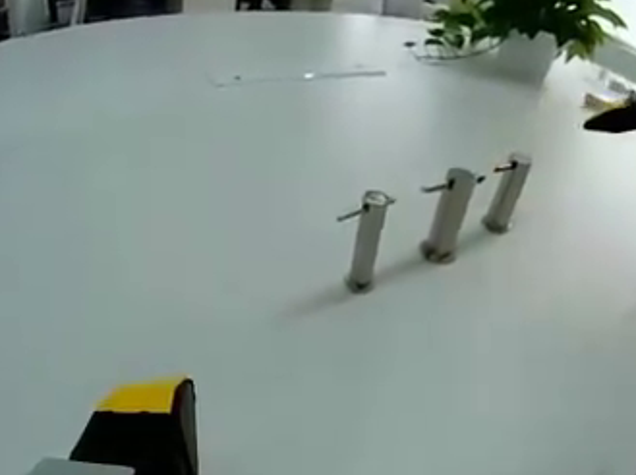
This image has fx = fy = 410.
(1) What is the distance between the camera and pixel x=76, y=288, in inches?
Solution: Roughly 8.7 inches.
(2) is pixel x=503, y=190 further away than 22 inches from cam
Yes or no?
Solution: no
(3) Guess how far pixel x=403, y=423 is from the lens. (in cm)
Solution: It's about 18.0 centimetres away.
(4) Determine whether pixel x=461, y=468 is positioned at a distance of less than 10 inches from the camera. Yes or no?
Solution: yes
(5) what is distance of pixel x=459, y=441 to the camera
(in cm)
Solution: That's 17.2 centimetres.
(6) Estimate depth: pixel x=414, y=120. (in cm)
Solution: It's about 48.2 centimetres away.
